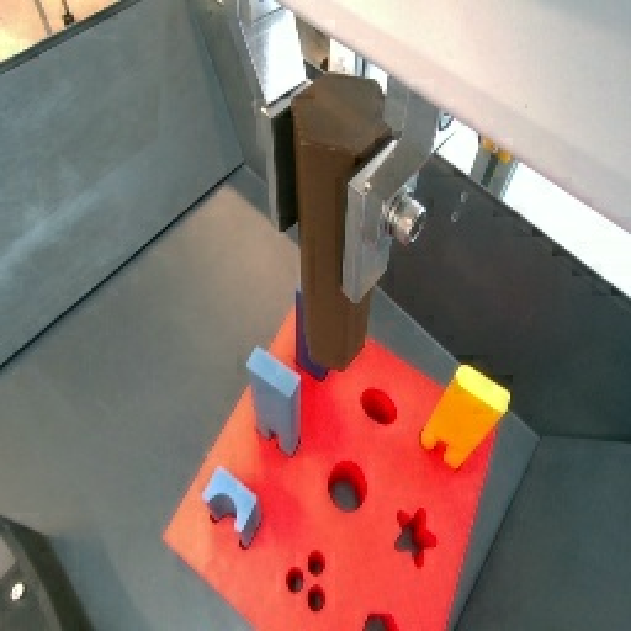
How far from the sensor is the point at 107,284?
1.646 feet

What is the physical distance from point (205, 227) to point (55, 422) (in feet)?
0.847

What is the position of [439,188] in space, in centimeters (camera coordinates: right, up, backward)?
(13.3, 9.7, -38.9)

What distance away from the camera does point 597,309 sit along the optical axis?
0.331 m

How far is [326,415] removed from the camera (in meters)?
0.382

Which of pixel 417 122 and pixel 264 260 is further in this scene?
pixel 264 260

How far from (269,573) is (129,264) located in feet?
1.168

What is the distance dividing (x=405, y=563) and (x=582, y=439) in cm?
21.8

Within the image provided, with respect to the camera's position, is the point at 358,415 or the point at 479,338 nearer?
the point at 358,415

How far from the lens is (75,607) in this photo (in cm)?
33.7

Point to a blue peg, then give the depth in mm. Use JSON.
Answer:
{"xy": [272, 400], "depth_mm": 303}

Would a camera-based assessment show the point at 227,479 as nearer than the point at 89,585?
Yes

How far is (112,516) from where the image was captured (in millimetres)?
385

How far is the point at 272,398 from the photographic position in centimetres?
29.9

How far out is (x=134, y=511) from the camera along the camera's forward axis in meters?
0.387

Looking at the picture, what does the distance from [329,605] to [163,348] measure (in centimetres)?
28.6

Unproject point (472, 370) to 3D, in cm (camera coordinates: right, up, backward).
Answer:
(12.5, -3.2, -29.3)

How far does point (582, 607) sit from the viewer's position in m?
0.300
